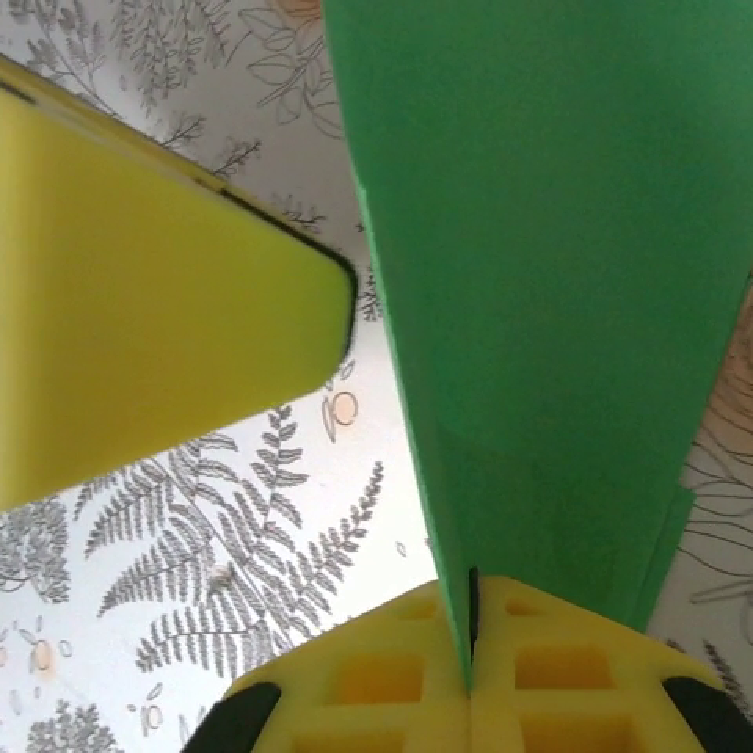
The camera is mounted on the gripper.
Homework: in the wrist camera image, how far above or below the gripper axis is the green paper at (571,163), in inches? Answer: up by 2.4 inches
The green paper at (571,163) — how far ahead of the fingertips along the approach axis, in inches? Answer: 1.8 inches
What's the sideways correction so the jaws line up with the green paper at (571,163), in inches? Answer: right by 0.7 inches
